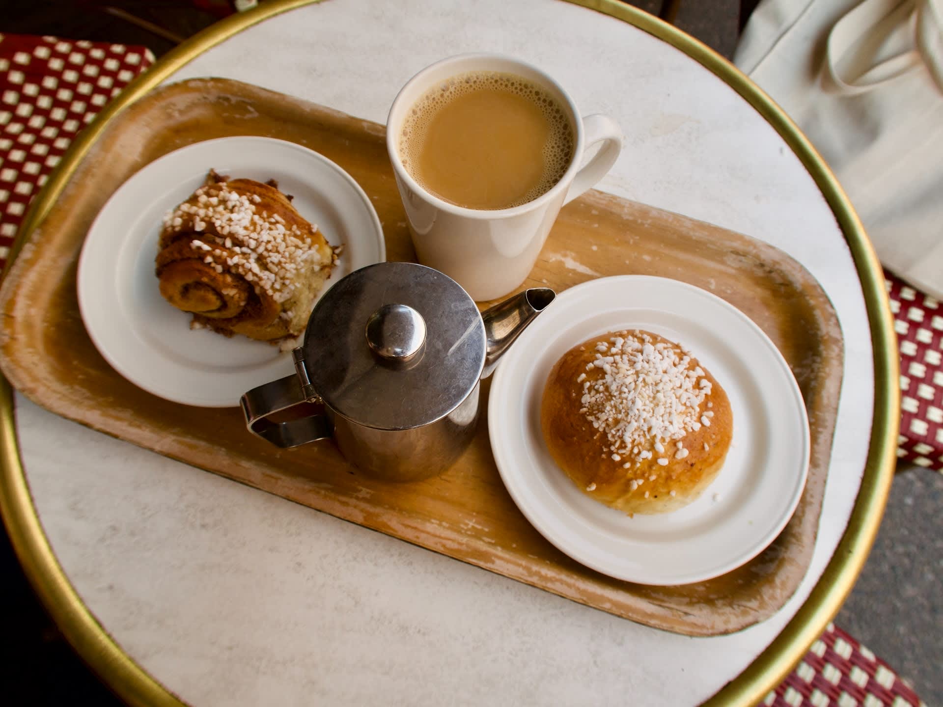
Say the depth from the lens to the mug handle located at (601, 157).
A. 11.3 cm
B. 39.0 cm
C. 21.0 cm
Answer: B
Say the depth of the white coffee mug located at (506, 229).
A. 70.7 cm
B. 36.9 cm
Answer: B
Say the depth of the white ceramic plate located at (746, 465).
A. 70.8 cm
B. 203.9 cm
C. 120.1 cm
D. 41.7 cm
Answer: D
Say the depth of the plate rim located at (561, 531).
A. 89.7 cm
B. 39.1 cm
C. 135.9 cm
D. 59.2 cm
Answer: B
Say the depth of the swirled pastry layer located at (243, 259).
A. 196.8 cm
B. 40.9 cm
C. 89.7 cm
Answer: B
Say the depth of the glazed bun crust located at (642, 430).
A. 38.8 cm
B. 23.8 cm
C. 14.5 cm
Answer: A
